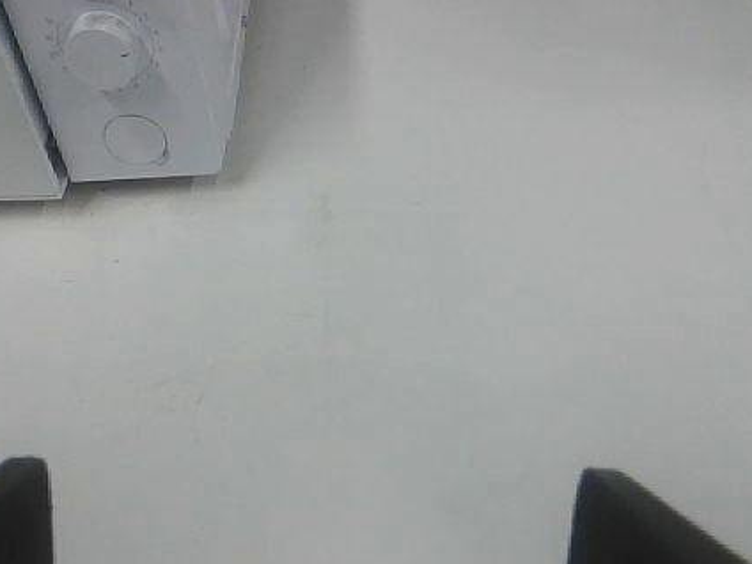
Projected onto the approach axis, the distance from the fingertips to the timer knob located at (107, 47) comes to 35.0cm.
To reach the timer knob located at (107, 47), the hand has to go left.
